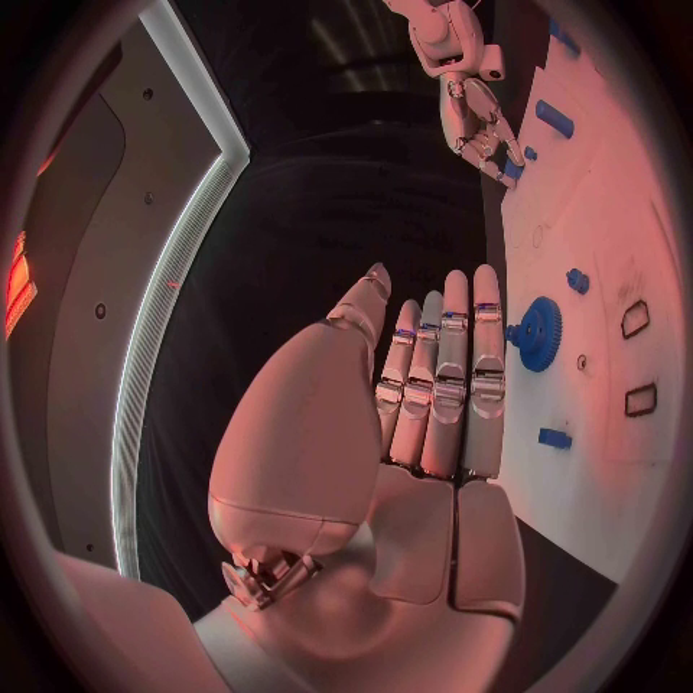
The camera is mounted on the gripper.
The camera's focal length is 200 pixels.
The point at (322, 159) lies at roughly 887mm from the camera.
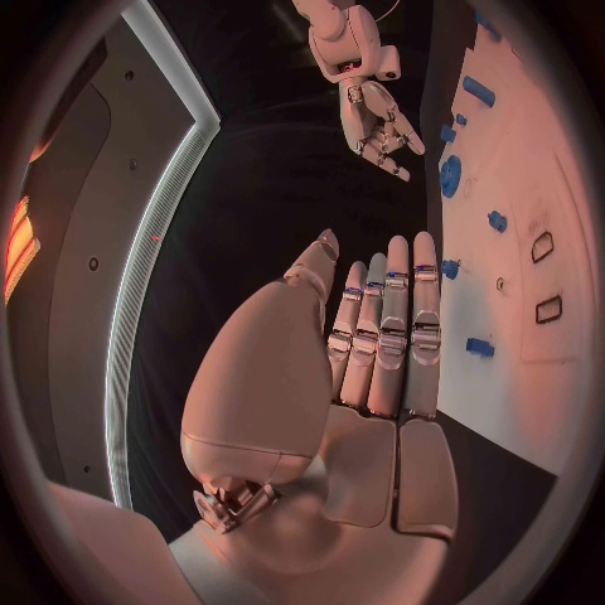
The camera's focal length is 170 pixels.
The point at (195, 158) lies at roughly 1044mm from the camera.
